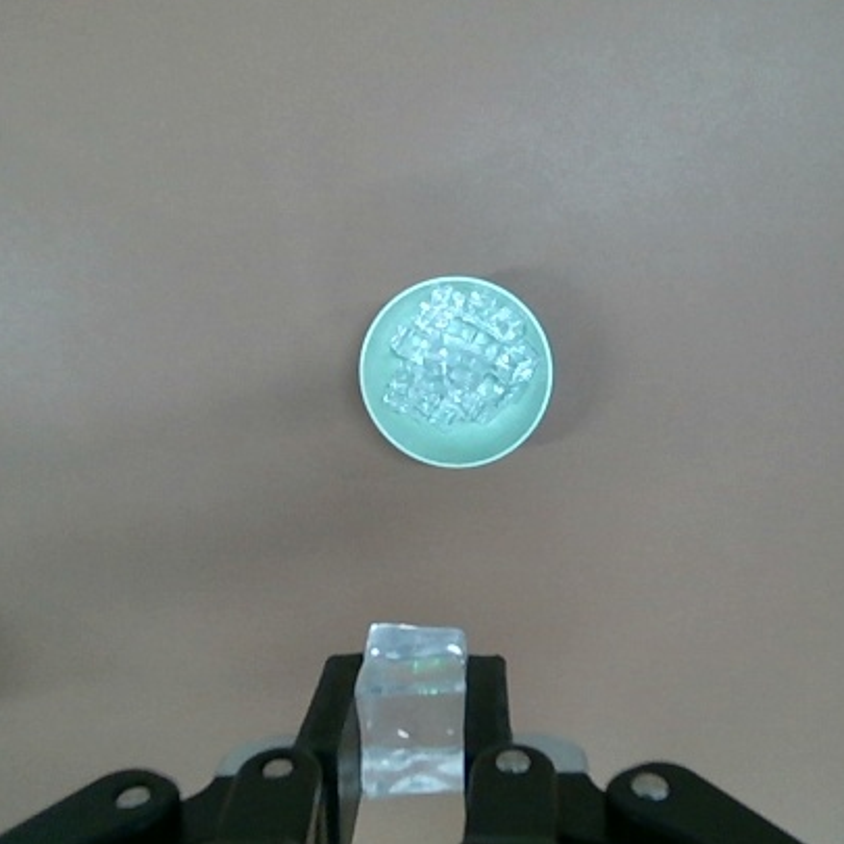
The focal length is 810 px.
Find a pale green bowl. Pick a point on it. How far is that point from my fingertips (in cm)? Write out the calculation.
Where the fingertips would meet: at (414, 699), depth ≈ 16.4 cm
Pale green bowl: at (469, 444), depth ≈ 59.6 cm
Ahead = object depth − fingertip depth = 59.6 − 16.4 = 43.2 cm
Right of the fingertips ≈ 1.3 cm
Down from the fingertips ≈ -3.1 cm
Total distance = √(ahead² + right² + down²) = √(43.2² + 1.3² + (-3.1)²) = 43.3 cm
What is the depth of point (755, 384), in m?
0.606
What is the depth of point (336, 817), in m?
0.126
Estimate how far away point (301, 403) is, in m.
0.630
